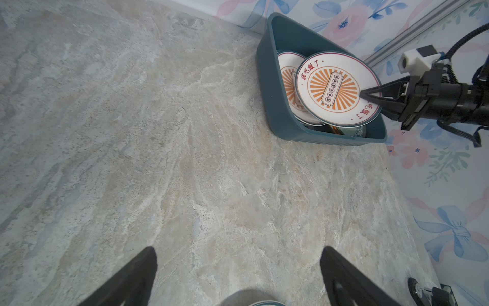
If this picture were projected onto a translucent screen, which side would the held sunburst plate at pixel (x=330, y=88) be on for someone watching from behind it: right or left?
Left.

For the held sunburst plate at pixel (x=330, y=88) to come early in a sideways sweep across the picture, which side should the sweep start on, left or right?
Right.

